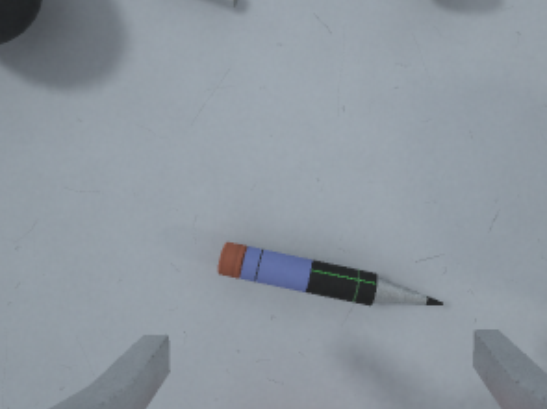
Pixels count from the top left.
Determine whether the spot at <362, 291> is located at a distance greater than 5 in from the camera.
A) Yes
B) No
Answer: A) Yes
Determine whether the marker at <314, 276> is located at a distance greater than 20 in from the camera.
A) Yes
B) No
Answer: B) No
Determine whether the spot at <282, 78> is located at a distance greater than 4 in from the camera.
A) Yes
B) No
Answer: A) Yes
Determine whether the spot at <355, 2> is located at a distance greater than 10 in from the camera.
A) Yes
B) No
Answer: B) No
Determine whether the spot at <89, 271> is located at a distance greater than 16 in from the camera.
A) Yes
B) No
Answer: B) No
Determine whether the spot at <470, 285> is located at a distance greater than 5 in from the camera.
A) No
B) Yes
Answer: B) Yes
